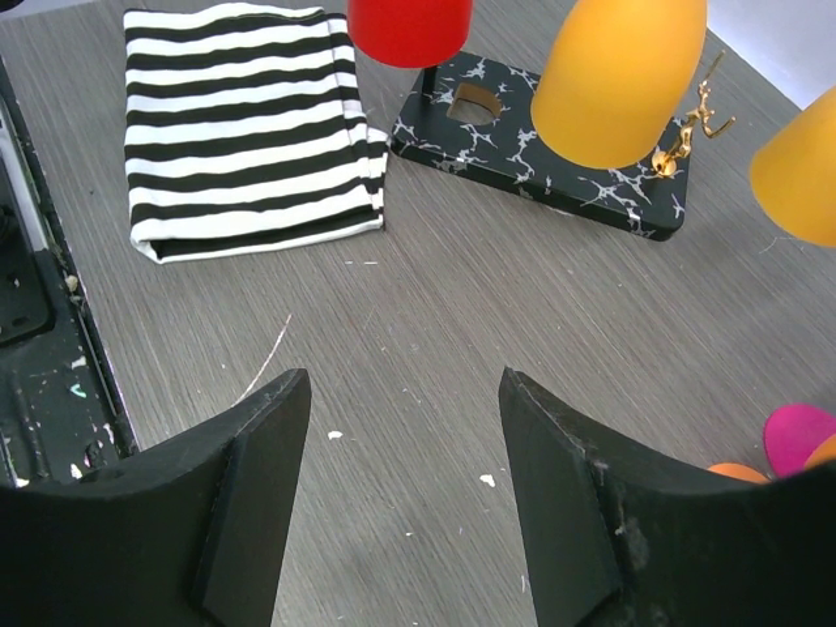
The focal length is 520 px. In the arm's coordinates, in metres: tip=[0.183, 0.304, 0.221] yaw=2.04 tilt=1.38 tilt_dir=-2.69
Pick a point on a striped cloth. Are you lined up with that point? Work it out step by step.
Striped cloth: pixel (254, 153)
Where the gripper would land if lowered straight down: (376, 502)
Error right in the picture ≈ -0.113 m
Error up in the picture ≈ 0.277 m
Picture right, in the arm's axes = (cos(yaw), sin(yaw)) = (cos(2.04), sin(2.04)) = (-0.452, 0.892)
Picture up, in the arm's axes = (-sin(yaw), cos(yaw)) = (-0.892, -0.452)
Move = error right * picture right + error up * picture up = -0.113 * (-0.452, 0.892) + 0.277 * (-0.892, -0.452) = (-0.196, -0.226) m
Target = tip + move = (0.183, 0.304) + (-0.196, -0.226) = (-0.013, 0.078) m
Distance to move = sqrt((-0.196)^2 + (-0.226)^2) = 0.299 m
Lined up (within 0.02 m)? 0.299 >= 0.02, so no
